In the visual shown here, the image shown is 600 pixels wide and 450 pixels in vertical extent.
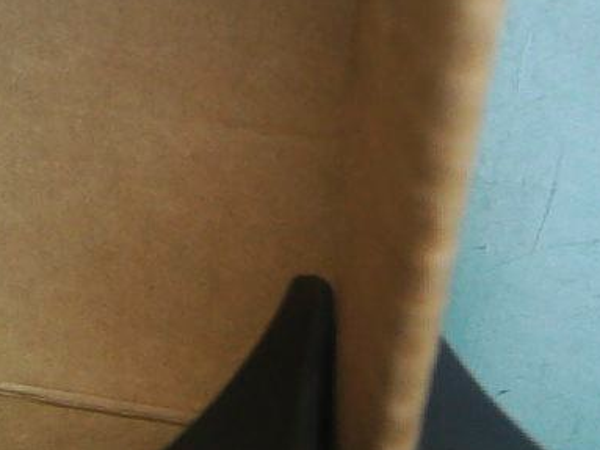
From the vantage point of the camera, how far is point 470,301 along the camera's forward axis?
31.4cm

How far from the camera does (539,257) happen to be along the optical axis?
1.025 ft

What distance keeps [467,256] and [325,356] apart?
0.226 meters

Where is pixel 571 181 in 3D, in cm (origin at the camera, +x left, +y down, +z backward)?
(-11.1, -1.8, -31.2)

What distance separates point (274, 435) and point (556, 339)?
0.837ft

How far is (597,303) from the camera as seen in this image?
1.018ft

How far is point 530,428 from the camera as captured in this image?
31.2 cm

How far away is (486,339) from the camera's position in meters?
0.314

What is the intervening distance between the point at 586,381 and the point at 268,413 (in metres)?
0.257

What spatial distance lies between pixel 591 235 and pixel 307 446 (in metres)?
0.260

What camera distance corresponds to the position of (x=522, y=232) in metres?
0.313

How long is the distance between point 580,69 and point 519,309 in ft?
0.334

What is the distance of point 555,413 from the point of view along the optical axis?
0.311 m

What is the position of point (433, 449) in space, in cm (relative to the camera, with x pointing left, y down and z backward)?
(-1.3, 2.2, -7.9)

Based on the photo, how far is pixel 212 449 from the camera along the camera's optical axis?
0.256 feet

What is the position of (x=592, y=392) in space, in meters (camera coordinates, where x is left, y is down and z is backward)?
(-0.115, 0.065, -0.310)

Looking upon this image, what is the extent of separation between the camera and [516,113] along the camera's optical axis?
1.030 ft

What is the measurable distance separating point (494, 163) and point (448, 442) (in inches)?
9.78
